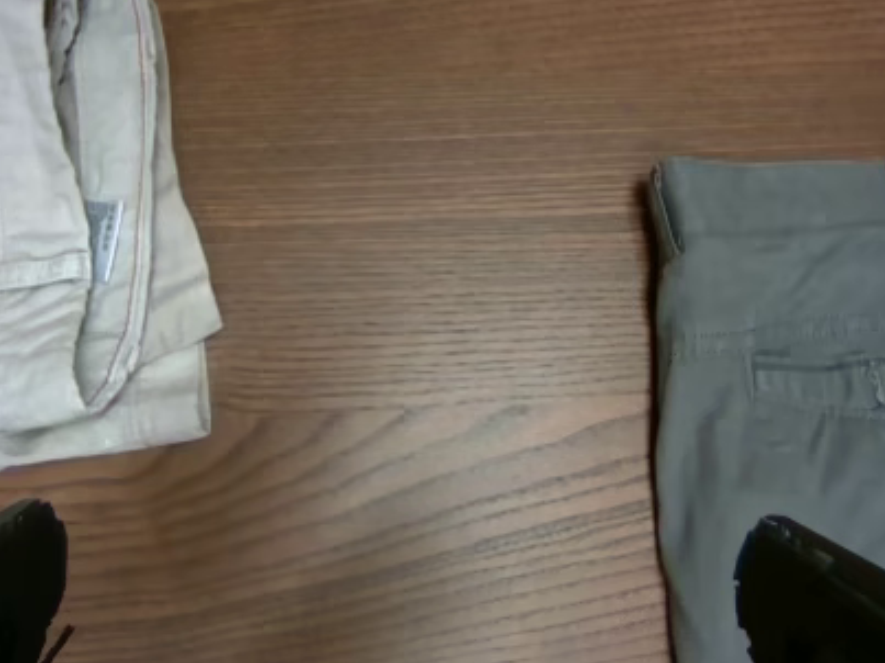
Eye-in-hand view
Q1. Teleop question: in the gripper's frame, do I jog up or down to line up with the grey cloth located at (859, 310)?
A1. You'd move down.

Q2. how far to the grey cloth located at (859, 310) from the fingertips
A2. Distance is 0.344 m.

